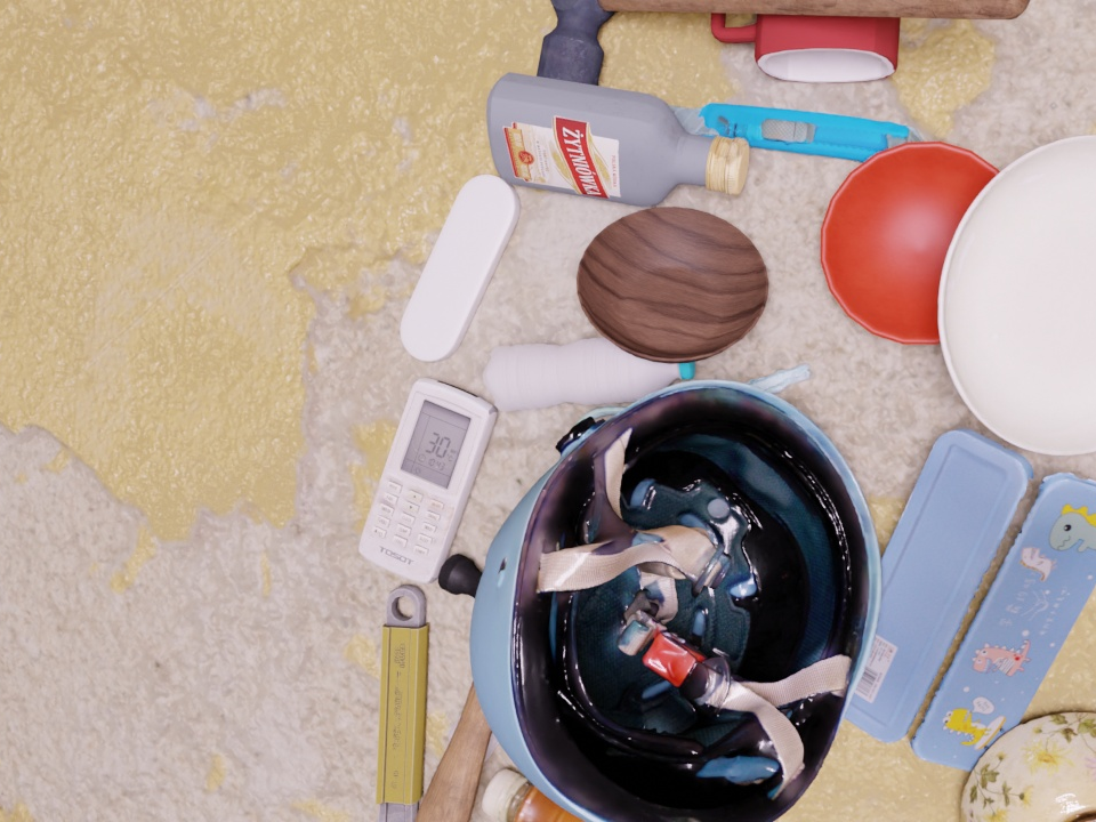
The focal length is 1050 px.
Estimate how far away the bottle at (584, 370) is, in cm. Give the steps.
Opposite edges: (482, 379), (680, 366)
Real size across the view ≈ 13.0 cm
Apparent size = √((680 - 482)² + (379 - 366)²) = 198 px
Distance = focal length · real size / apparent size = 1050 · 13.0 / 198 = 68.9 cm
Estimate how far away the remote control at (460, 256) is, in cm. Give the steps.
Opposite edges: (500, 177), (416, 359)
Real size across the view ≈ 13.7 cm
Apparent size = √((500 - 416)² + (359 - 177)²) = 200 px
Distance = focal length · real size / apparent size = 1050 · 13.7 / 200 = 71.9 cm
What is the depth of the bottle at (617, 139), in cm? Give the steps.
Opposite edges: (486, 123), (748, 169)
Real size across the view ≈ 16.8 cm
Apparent size = √((748 - 486)² + (169 - 123)²) = 266 px
Distance = focal length · real size / apparent size = 1050 · 16.8 / 266 = 66.3 cm
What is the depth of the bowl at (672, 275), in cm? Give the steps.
Opposite edges: (576, 284), (769, 284)
Real size across the view ≈ 12.2 cm
Apparent size = 769 - 576 = 193 px
Distance = focal length · real size / apparent size = 1050 · 12.2 / 193 = 66.4 cm
